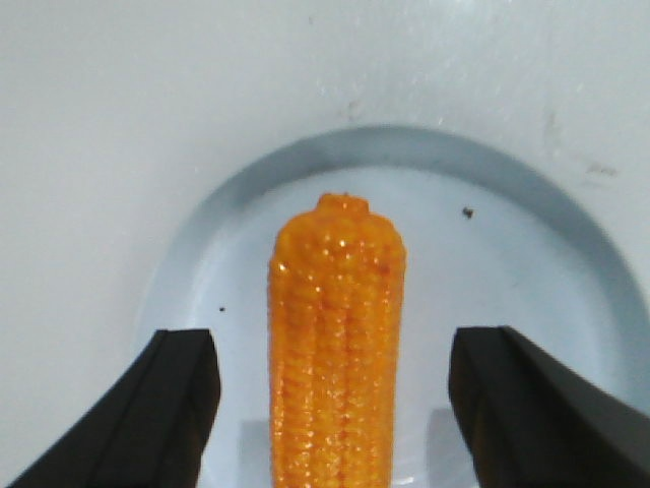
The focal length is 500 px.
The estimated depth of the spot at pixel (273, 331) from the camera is 0.145 m.
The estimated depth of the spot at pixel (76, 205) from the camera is 0.202 m.
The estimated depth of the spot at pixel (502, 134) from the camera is 0.171 m.
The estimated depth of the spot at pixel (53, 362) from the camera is 0.205 m.
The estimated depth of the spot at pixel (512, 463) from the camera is 0.077 m.
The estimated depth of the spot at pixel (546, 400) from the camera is 0.085 m.
